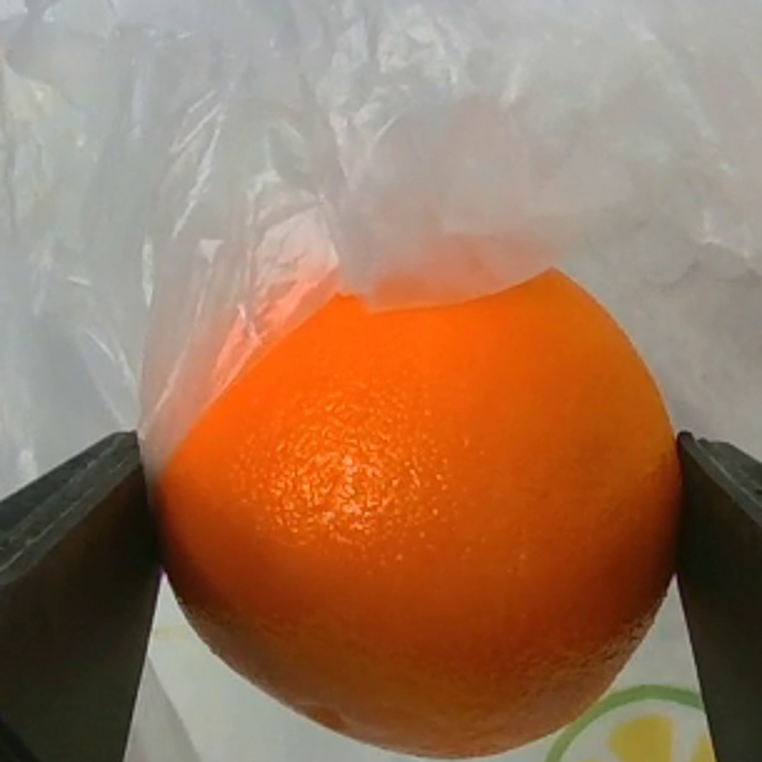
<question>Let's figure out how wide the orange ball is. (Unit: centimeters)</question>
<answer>Around 6.6 cm.</answer>
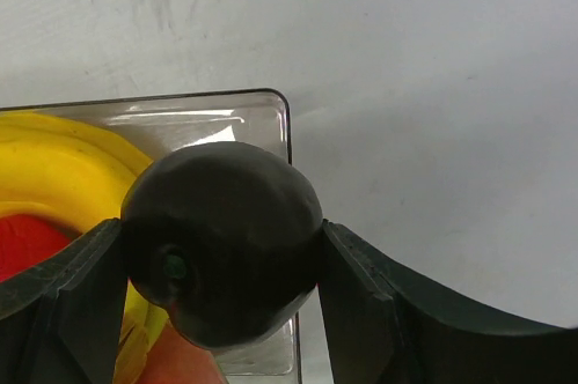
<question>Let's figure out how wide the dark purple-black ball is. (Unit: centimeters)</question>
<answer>Around 5.9 cm.</answer>
